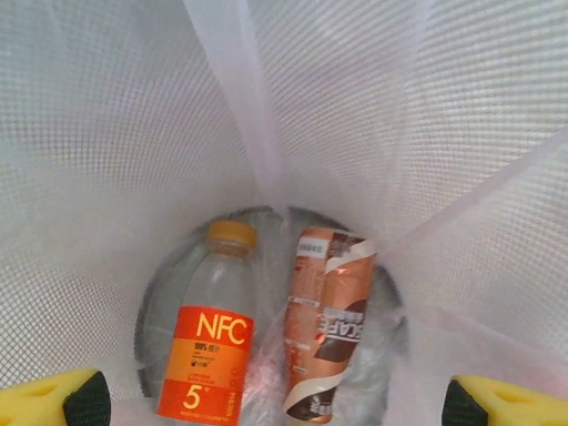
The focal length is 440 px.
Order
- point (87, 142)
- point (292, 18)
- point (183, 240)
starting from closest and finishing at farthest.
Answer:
point (292, 18) → point (87, 142) → point (183, 240)

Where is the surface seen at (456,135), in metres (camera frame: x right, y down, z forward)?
(0.069, -0.031, 0.178)

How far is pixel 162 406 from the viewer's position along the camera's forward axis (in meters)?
0.28

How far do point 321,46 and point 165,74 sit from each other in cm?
6.5

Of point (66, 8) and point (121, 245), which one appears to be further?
point (121, 245)

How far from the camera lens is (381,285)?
0.35m

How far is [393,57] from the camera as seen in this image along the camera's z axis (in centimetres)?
16.6

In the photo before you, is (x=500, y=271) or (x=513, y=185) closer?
(x=513, y=185)

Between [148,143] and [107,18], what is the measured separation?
0.07m

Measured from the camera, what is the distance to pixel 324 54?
0.582 feet

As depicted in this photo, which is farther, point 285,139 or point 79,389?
point 285,139

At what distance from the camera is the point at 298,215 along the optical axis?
362 mm

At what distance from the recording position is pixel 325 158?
25.4cm

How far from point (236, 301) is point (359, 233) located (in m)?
0.11

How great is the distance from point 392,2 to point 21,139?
142 mm

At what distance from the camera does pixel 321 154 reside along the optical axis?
253mm

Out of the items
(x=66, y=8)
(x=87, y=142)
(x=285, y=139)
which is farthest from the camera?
(x=285, y=139)

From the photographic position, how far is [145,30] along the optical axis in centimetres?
16.3

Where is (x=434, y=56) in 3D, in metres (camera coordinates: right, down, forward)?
(0.053, -0.055, 0.157)

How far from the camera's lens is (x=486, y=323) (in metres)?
0.21

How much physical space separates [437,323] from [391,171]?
0.11 m

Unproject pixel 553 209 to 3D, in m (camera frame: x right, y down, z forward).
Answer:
(0.094, -0.001, 0.154)

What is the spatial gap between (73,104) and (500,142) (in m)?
0.16
